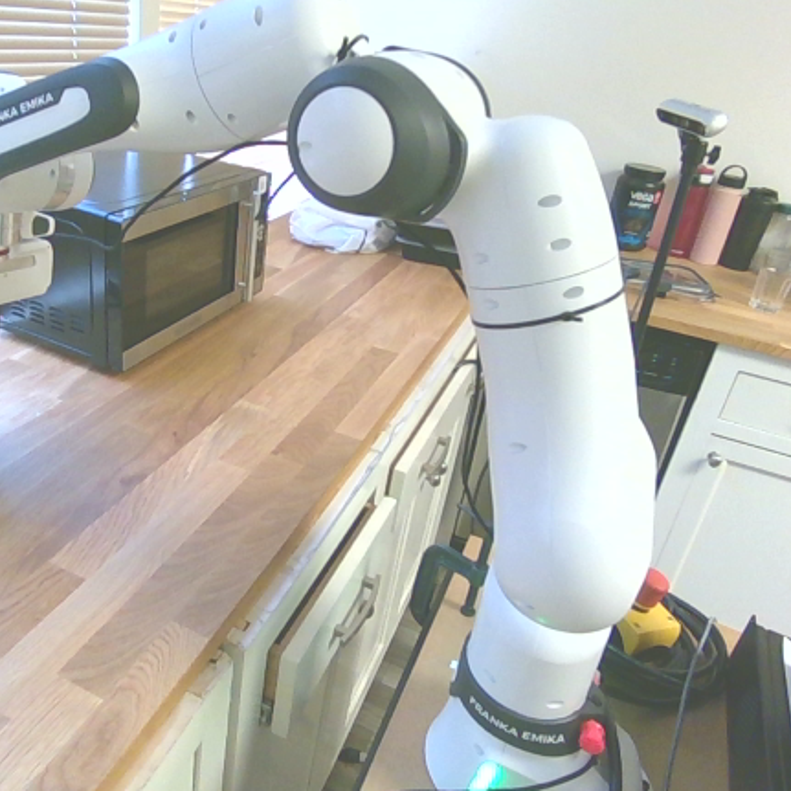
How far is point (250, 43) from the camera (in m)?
0.531
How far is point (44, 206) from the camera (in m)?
0.725
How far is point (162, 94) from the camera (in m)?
0.568
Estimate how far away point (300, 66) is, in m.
0.528
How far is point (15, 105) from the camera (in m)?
0.590
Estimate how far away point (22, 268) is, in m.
0.860
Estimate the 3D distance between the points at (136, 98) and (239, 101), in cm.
8.2
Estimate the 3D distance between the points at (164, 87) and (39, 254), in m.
0.384
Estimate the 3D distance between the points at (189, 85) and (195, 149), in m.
0.064
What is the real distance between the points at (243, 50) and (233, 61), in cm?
1.1
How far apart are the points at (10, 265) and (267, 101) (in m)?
0.436
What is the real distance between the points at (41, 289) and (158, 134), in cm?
38.6
